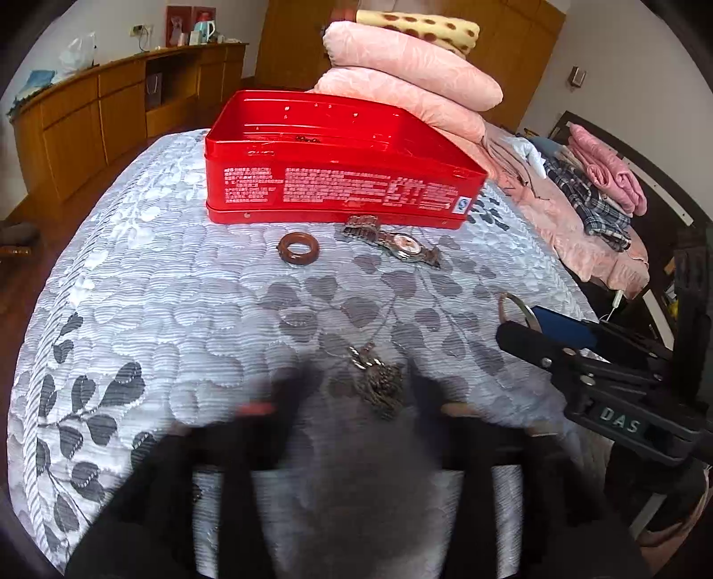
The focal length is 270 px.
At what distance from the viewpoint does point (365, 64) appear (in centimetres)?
69.3

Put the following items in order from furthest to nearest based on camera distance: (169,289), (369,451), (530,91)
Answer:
(530,91) → (169,289) → (369,451)

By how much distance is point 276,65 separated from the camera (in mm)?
2716

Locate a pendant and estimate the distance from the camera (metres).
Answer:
(378, 382), 0.144 metres

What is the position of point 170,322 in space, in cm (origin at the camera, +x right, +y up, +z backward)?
(-10.9, -1.7, -13.2)

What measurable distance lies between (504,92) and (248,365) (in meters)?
3.836

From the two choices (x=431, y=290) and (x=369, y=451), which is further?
(x=431, y=290)

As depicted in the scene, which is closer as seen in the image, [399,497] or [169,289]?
[399,497]

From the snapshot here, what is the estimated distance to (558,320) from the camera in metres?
0.157

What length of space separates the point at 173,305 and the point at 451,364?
177mm

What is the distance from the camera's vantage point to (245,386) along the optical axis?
4.88 inches

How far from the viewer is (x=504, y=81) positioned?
223.8 centimetres

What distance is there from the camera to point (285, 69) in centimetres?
276.8

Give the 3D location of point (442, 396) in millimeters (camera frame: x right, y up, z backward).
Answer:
(49, -60, -147)

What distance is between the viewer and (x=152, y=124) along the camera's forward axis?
112.4cm

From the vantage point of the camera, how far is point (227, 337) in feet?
0.450

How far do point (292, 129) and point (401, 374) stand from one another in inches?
14.30

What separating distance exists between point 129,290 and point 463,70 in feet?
3.464
